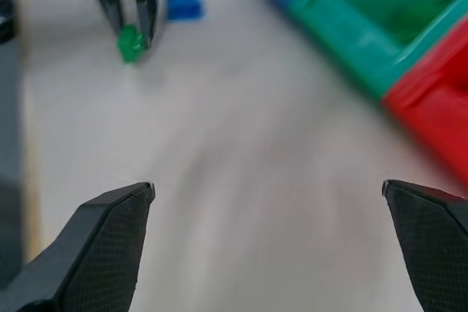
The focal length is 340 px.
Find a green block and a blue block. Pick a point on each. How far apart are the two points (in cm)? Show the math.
Green block: pixel (131, 42), depth ≈ 24.3 cm
Blue block: pixel (184, 7), depth ≈ 28.3 cm
Gap in the image plane ≈ 5.4 cm
Depth gap = 28.3 − 24.3 = 4.0 cm
Total distance = √(gap in the image plane² + depth gap²) = √(5.4² + 4.0²) = 6.7 cm
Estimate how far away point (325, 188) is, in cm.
18.0
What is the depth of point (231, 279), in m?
0.146
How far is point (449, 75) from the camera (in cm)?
17.9
